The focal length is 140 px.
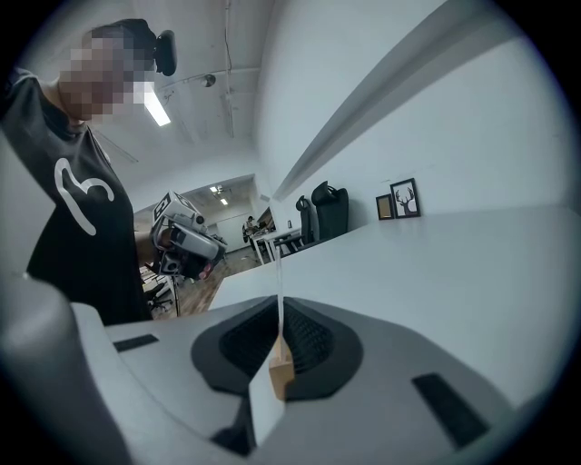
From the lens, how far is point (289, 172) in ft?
5.05

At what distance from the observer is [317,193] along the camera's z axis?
114.6 cm

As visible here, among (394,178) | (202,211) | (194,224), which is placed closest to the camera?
(194,224)

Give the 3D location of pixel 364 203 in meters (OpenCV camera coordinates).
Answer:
(0.540, -0.193, 0.883)

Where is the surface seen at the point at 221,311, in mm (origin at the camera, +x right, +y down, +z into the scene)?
(-44, 52, 78)

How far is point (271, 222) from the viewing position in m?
3.58

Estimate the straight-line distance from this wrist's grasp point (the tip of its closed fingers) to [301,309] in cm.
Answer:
2.5

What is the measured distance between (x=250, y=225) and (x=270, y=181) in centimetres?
195.6

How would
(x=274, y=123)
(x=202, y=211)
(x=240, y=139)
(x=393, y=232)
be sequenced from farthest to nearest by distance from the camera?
(x=202, y=211), (x=240, y=139), (x=274, y=123), (x=393, y=232)

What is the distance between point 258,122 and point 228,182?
1302 mm

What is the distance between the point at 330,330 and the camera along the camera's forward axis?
0.206ft

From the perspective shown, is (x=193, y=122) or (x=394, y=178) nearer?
(x=394, y=178)

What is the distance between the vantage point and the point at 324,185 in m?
0.98

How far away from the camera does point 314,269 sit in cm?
41.5

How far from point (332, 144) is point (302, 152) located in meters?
0.28

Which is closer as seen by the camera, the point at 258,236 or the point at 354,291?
the point at 354,291

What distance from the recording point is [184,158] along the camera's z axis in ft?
7.40

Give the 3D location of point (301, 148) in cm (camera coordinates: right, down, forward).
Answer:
(12.8, -74.8, 112.6)

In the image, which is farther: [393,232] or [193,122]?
[193,122]

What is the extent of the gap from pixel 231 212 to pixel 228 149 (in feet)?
7.30

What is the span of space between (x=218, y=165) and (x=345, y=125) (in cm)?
254.3

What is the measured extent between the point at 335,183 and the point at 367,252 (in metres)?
0.86

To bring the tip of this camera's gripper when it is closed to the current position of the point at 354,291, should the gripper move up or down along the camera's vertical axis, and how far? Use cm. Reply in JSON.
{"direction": "down", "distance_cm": 6.5}

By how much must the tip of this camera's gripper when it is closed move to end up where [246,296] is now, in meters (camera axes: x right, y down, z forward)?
(-0.109, 0.130, 0.251)

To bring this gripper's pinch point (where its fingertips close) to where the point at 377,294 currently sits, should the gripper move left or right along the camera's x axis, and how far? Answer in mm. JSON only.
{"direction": "right", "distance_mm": 166}

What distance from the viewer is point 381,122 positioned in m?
0.55

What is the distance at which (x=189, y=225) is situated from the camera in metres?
0.23
